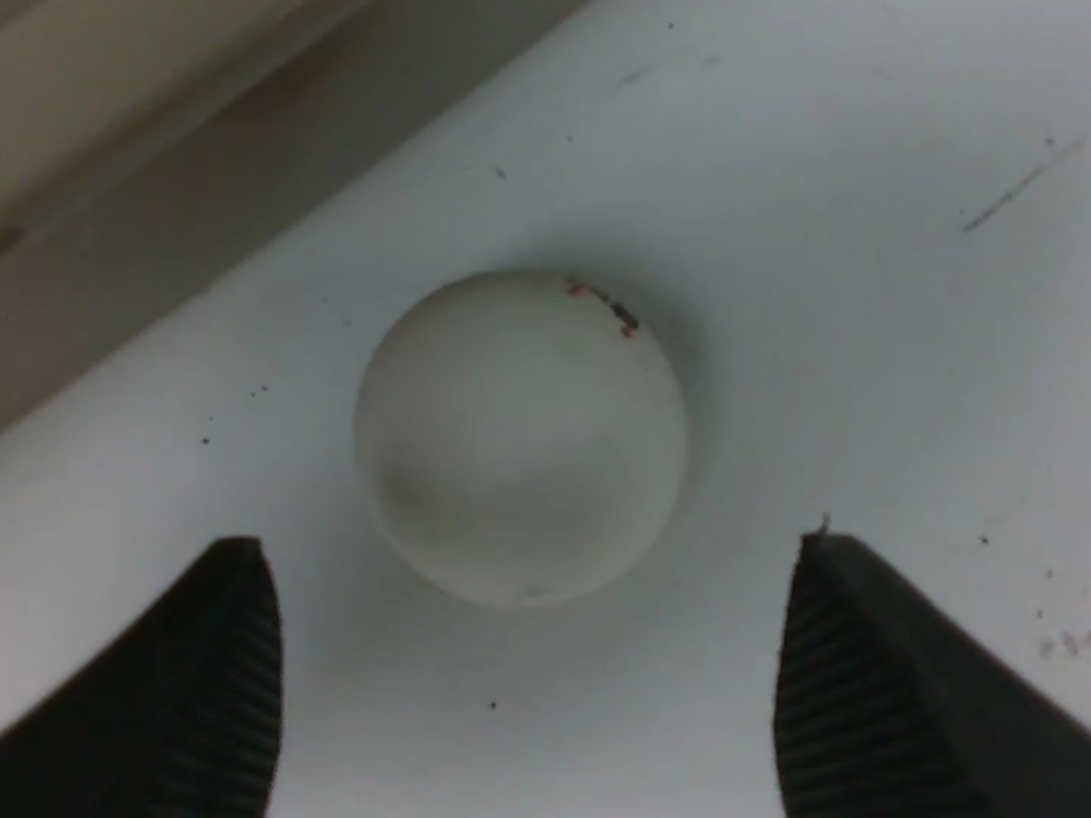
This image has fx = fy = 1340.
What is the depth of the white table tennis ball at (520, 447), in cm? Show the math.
Real size: about 3.8 cm
Edges: (520, 273), (520, 605)
Apparent size = 605 - 273 = 332 px
Depth = focal length * real size / apparent size = 1340 * 3.8 / 332 = 15.3 cm
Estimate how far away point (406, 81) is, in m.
0.171
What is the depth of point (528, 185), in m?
0.199
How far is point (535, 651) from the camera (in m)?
0.173
